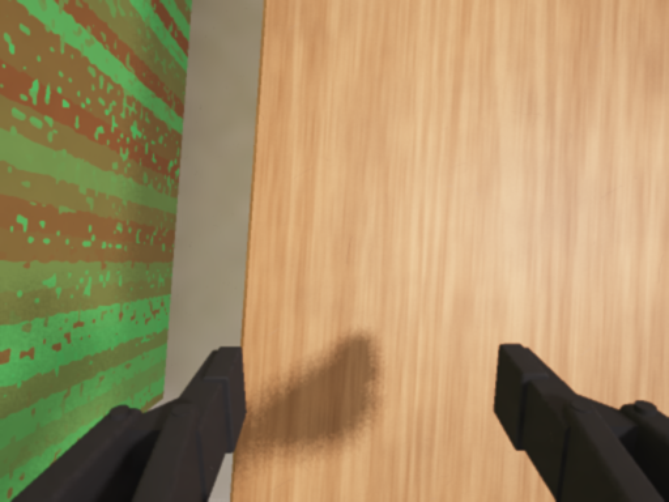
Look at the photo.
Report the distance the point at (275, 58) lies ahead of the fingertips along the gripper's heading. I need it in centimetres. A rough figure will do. 12cm.
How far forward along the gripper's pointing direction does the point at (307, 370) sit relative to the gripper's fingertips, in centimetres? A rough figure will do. 7cm.
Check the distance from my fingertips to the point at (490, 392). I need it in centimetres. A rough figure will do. 11cm.
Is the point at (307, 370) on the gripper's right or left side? Left.
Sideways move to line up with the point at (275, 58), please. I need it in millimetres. Left by 42mm.
